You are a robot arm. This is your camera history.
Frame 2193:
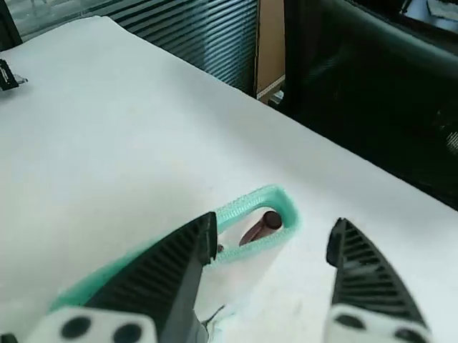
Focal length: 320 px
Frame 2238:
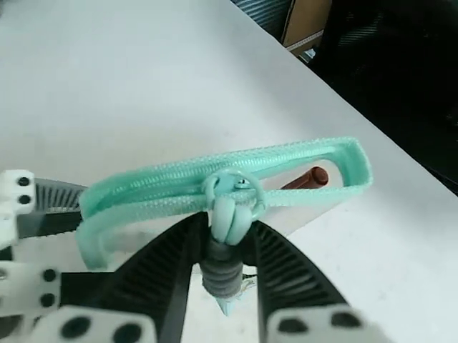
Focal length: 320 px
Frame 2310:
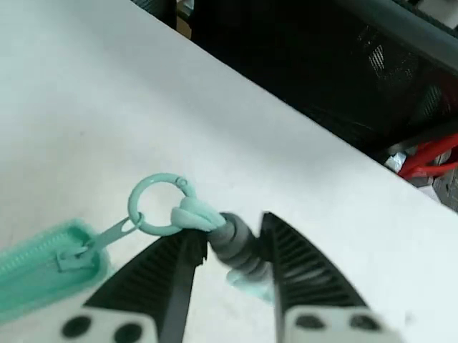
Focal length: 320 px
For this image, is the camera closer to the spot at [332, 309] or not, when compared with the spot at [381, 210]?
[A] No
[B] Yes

[B] Yes

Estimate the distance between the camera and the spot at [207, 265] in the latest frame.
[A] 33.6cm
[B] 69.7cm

[A] 33.6cm

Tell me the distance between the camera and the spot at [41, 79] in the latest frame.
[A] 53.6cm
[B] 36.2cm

[B] 36.2cm

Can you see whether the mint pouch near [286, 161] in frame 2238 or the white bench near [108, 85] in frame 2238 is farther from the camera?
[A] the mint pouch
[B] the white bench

[B] the white bench

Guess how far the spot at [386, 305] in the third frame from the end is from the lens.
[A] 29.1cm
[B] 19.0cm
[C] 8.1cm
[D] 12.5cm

[C] 8.1cm

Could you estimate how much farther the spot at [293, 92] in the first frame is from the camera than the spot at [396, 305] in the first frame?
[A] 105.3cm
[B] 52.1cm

[B] 52.1cm

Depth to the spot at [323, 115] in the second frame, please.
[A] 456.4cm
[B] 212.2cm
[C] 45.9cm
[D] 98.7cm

[C] 45.9cm

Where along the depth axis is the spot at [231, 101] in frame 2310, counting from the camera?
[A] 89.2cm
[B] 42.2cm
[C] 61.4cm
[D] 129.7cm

[B] 42.2cm

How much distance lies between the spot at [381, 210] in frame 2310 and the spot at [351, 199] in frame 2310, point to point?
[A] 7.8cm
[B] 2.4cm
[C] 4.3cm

[C] 4.3cm

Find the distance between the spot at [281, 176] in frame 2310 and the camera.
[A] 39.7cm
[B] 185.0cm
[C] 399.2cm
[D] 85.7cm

[A] 39.7cm

